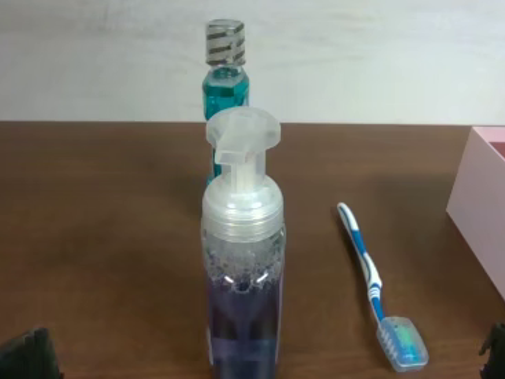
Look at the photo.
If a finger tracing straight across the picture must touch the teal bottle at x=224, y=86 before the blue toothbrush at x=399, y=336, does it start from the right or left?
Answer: Left.
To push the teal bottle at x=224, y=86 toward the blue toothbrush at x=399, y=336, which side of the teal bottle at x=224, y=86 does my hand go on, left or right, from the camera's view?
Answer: Left.
